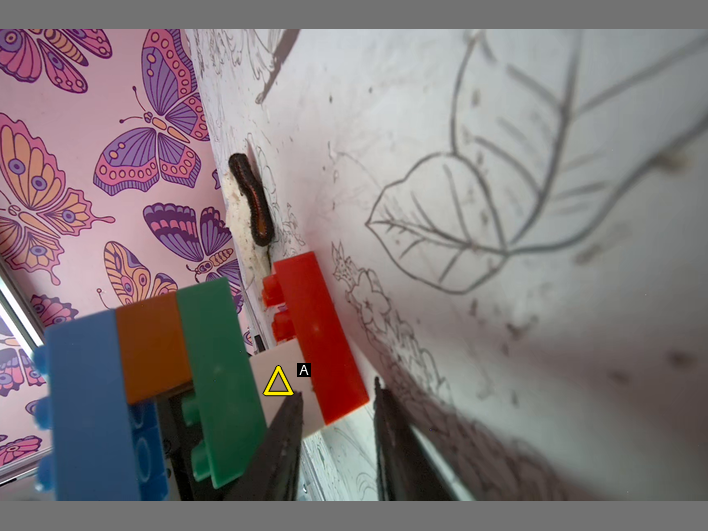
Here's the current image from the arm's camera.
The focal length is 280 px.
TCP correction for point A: Left: 0.022 m and up: 0.002 m
